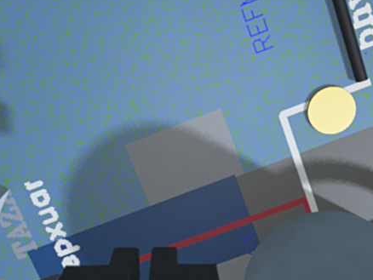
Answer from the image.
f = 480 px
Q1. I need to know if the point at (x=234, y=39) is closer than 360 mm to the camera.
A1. Yes

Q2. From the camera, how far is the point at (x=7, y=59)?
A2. About 226 mm

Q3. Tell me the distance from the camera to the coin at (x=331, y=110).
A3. About 238 mm

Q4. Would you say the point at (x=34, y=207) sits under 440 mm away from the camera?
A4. Yes

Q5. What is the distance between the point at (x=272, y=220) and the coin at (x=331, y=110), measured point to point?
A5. About 63 mm

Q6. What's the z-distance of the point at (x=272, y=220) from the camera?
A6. About 250 mm

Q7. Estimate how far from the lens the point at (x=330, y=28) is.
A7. About 231 mm

